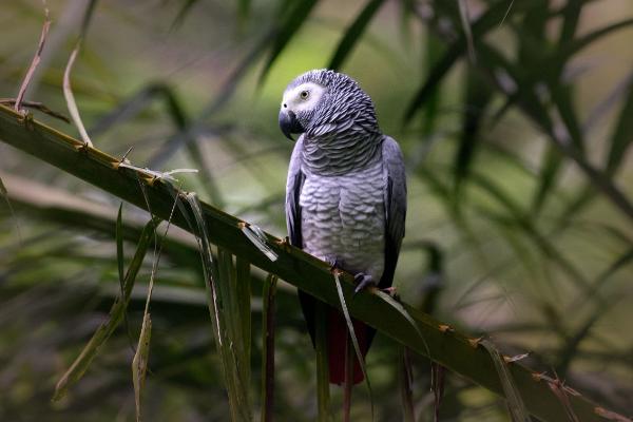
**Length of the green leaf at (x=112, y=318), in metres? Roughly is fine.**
0.20

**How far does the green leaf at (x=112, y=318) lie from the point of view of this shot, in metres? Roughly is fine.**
1.19

